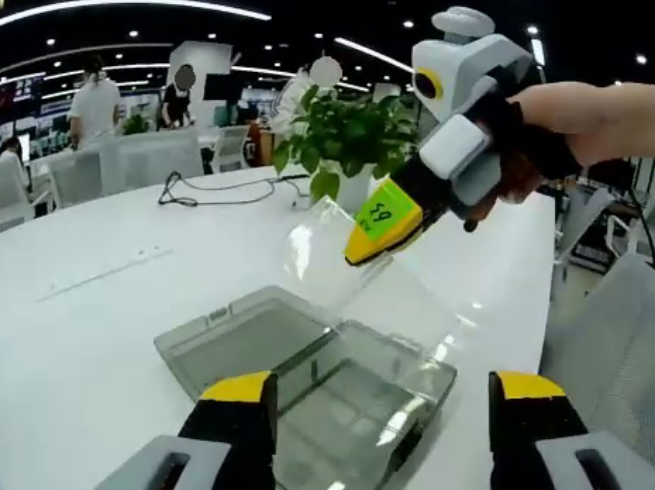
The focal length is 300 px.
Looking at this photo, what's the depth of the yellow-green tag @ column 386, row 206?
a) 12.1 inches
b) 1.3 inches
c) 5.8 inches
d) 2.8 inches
c)
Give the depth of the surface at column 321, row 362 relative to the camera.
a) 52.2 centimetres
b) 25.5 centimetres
b)
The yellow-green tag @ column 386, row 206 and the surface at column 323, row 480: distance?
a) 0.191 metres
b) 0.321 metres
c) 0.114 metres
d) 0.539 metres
a)
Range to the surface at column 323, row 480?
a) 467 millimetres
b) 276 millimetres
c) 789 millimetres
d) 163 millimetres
d)
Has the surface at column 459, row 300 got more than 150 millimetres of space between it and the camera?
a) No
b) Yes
b)
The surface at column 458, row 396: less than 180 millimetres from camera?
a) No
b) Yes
a)
